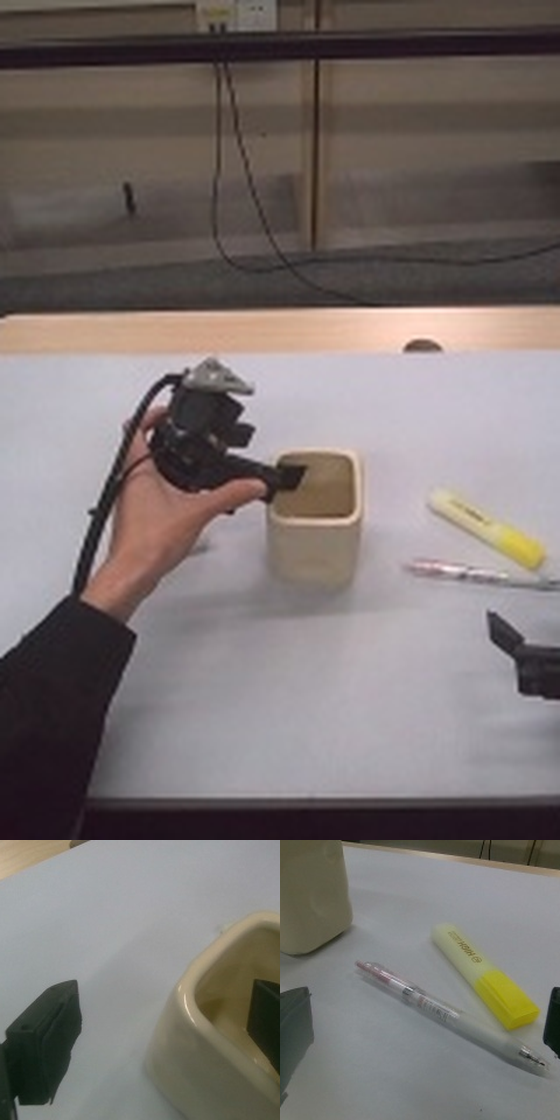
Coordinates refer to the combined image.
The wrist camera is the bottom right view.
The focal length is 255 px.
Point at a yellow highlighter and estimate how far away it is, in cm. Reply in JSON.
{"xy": [483, 974], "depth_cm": 17.9}
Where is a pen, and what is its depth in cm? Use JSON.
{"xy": [449, 1015], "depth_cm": 16.1}
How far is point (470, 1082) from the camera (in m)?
0.14
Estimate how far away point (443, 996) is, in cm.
18.3
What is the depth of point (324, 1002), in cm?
18.3
